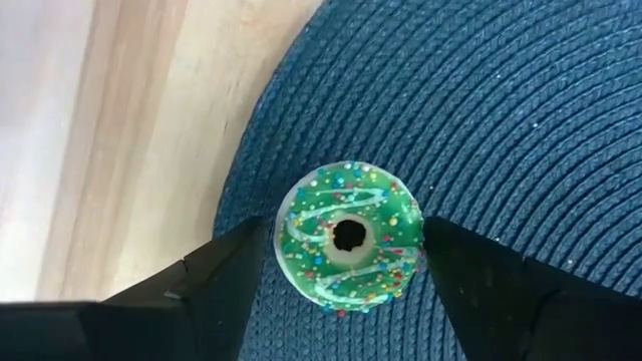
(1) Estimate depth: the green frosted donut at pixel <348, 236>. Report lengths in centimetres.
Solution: About 10.8 cm.
